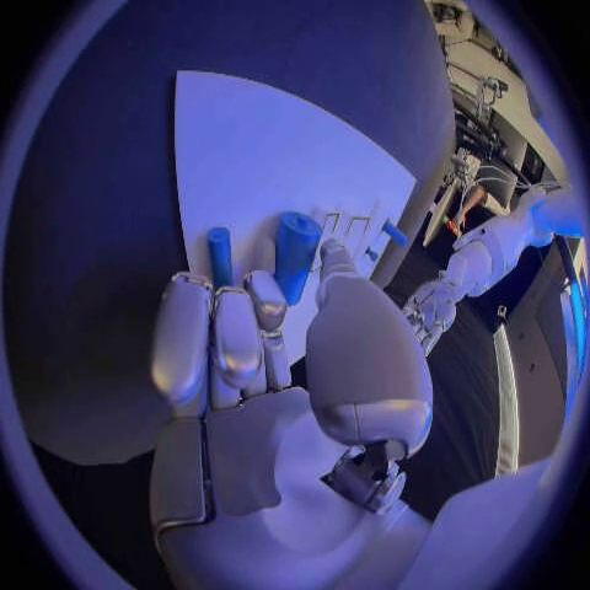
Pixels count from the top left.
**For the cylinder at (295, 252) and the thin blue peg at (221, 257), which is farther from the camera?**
the cylinder

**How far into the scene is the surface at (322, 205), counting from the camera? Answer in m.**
roughly 0.144 m

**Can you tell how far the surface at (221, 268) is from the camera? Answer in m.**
roughly 0.097 m

